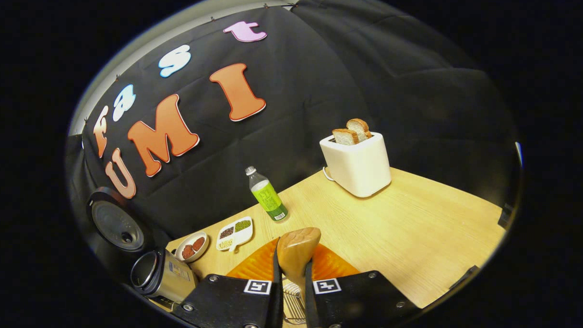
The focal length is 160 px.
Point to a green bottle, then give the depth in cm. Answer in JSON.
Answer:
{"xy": [266, 196], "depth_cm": 41.2}

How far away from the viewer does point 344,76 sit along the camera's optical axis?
61.8 cm

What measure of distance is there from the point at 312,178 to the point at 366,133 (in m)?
0.37

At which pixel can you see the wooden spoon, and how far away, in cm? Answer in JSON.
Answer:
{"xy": [296, 253], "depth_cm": 9.0}

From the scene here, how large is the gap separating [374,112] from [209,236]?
3.269ft

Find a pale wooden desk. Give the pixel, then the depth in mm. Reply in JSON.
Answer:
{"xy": [413, 229], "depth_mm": 197}

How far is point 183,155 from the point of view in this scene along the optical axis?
54.5 centimetres

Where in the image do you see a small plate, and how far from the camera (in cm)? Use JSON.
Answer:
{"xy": [192, 246], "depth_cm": 44.5}

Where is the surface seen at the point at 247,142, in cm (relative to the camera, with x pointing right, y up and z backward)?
(-18.3, 10.4, -61.3)

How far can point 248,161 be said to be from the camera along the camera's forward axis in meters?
0.63

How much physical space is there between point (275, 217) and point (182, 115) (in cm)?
60.0

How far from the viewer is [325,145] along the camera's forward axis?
43.4 cm

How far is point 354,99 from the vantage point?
0.66 m

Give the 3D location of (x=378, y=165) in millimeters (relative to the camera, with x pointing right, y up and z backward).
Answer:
(210, -2, -325)

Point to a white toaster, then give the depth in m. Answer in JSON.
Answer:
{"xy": [357, 160], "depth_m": 0.317}

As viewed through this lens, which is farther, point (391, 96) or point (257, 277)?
point (391, 96)

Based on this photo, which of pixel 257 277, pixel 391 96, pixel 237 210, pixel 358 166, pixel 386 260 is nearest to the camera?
pixel 257 277

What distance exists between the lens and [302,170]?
2.290ft

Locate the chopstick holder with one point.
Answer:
(293,306)

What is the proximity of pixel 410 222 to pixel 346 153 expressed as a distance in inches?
8.89

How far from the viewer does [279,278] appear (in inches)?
2.88

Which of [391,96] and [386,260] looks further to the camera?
[391,96]

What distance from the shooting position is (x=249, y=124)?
59.8 centimetres
